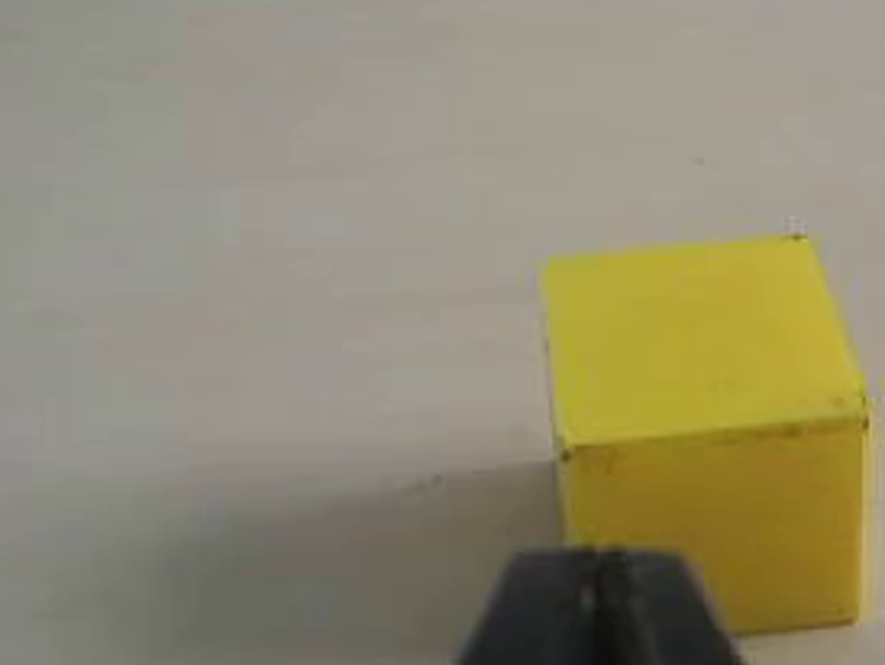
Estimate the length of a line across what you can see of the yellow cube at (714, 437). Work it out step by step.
Actual size ≈ 5.8 cm
Edges: (559, 451), (865, 425)
Size in pixels = √((865 - 559)² + (451 - 425)²) = 307 px
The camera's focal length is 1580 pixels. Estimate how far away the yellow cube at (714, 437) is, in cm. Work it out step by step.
Depth = focal length × actual size / size in pixels = 1580 × 5.8 / 307 = 29.9 cm
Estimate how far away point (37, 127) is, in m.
0.53
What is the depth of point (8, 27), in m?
0.59
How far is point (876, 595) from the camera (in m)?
0.34
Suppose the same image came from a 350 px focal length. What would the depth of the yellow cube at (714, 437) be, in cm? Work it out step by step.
Depth = focal length × actual size / size in pixels = 350 × 5.8 / 307 = 6.6 cm
